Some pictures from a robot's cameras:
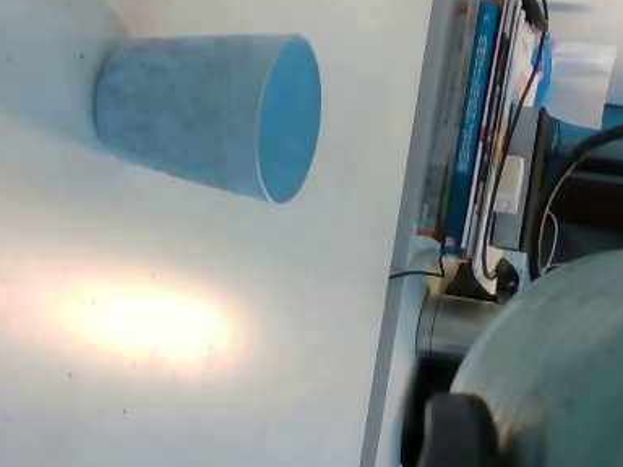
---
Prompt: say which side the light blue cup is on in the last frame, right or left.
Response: Left

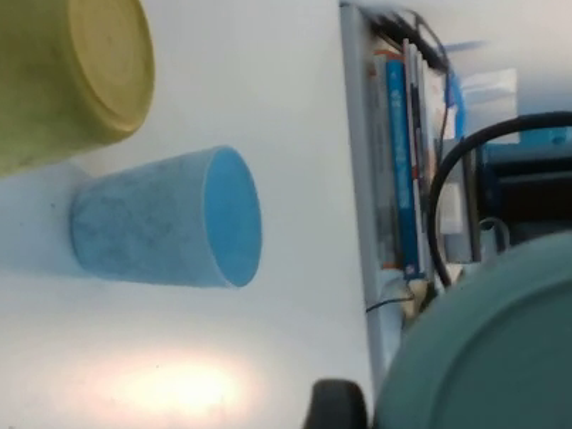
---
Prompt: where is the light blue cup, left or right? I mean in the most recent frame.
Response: Left

